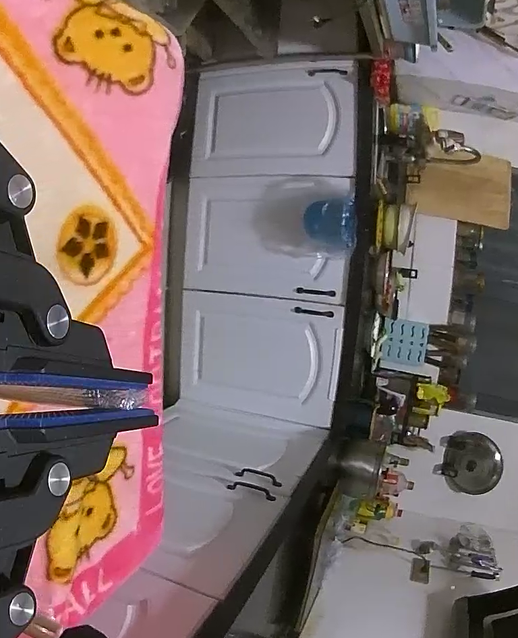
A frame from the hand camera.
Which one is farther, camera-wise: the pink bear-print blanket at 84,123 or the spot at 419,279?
The spot at 419,279.
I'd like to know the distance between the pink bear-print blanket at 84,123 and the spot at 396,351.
About 1.60 meters.
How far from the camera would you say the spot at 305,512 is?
0.88 meters from the camera.
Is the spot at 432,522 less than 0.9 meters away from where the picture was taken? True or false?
false
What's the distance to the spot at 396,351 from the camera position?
Roughly 1.74 meters.
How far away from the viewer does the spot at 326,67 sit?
Maybe 1.20 meters.
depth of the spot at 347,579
The spot at 347,579 sits about 1.29 meters away.
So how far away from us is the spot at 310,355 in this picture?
Around 1.34 meters.
